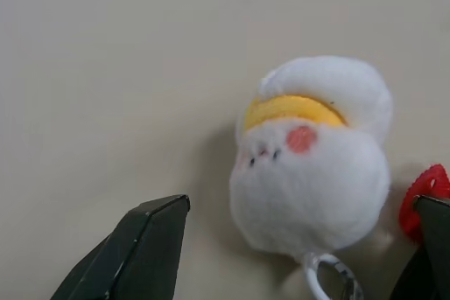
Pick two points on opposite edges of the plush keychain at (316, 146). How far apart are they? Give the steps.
Real span ≈ 6.5 cm
Edge pixels: (277, 252), (350, 59)
Apparent span = √((350 − 277)² + (252 − 59)²) = 206 px
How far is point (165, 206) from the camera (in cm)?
9.3
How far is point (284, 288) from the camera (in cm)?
11.9
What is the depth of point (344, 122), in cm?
10.5
